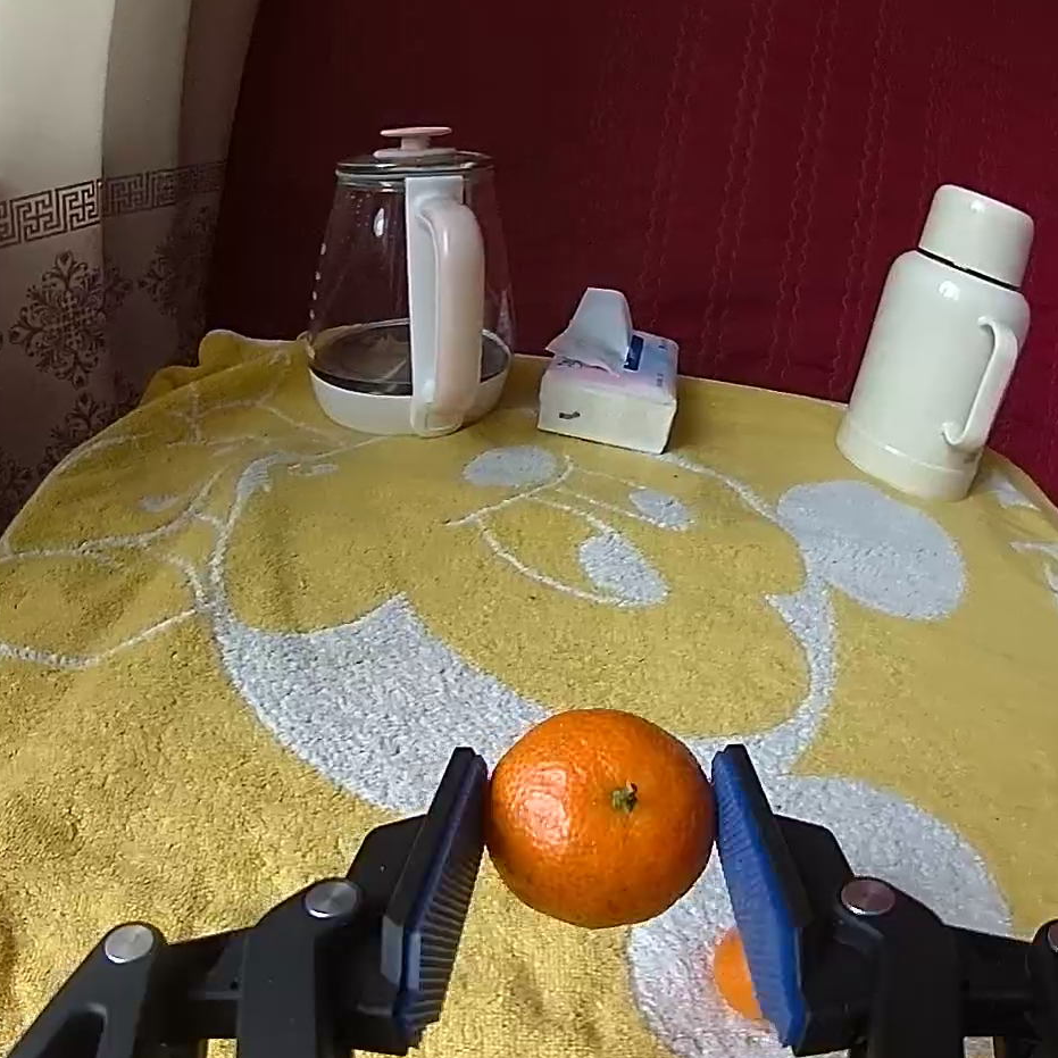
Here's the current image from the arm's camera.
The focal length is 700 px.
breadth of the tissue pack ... 9 centimetres
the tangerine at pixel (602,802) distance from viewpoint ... 10 centimetres
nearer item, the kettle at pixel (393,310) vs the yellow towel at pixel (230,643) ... the yellow towel
